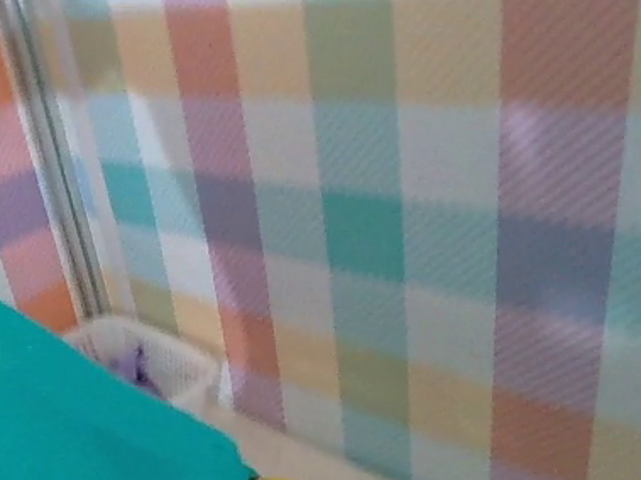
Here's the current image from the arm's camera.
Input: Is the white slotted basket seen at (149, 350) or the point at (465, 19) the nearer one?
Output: the point at (465, 19)
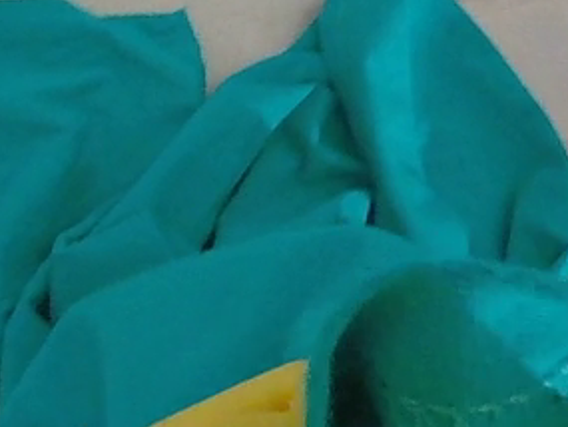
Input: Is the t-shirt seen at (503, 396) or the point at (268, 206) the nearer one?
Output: the t-shirt seen at (503, 396)
